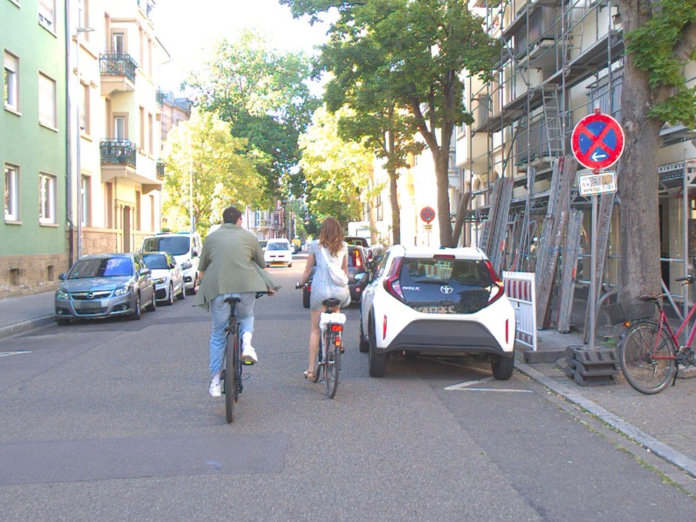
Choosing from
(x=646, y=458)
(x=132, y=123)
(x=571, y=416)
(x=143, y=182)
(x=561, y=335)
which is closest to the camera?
(x=646, y=458)

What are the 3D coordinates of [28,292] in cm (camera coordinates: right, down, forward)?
(-936, 89, 2654)

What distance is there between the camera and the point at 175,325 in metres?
18.5

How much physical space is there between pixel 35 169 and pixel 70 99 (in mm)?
4362

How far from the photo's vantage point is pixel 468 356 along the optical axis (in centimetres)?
1058

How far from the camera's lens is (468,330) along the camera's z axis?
10.4m

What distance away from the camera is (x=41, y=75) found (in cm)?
2805

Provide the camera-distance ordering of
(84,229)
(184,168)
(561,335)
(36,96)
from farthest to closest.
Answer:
(184,168) → (84,229) → (36,96) → (561,335)

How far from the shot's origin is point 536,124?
87.9 ft

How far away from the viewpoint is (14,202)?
26075 millimetres

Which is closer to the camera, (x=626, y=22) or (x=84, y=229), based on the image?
(x=626, y=22)

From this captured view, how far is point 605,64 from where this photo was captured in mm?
18887

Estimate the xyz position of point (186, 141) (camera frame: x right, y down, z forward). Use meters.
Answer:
(-11.97, -8.42, 66.93)

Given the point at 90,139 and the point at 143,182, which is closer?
the point at 90,139

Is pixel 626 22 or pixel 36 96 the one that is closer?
pixel 626 22

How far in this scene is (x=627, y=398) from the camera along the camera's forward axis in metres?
9.21

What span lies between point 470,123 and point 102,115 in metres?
15.4

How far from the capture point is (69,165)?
102 feet

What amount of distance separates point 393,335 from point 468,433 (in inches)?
106

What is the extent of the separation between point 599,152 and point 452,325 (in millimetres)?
3456

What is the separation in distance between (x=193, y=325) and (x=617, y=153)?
10.5 m

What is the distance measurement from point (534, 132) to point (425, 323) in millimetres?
14485

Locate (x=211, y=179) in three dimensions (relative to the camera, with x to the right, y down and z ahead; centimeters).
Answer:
(-1009, -572, 6717)
